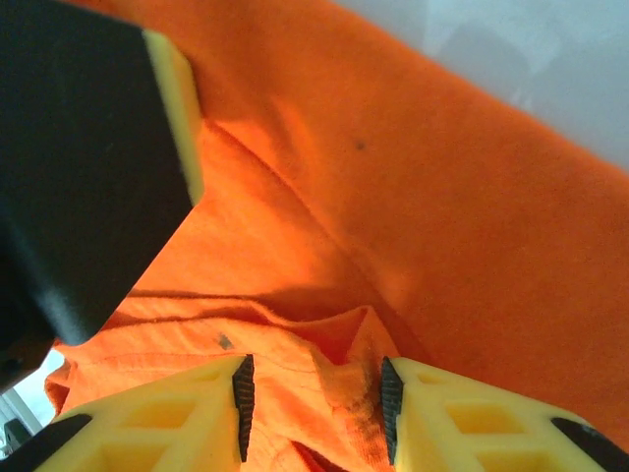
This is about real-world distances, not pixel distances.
What is the distance between the point at (528, 358) and the point at (60, 174), measured point to point? Round it. -> 4 in
Estimate the distance from the camera to the point at (436, 242). Round it. -> 4 in
Is the point at (173, 163) less than 4 in from the camera? Return a boolean. -> true
Tell me the distance from the camera to the point at (289, 183). Round it. -> 4 in
If I'm looking through this camera, how far away is the point at (528, 358)? Round it. -> 3 in
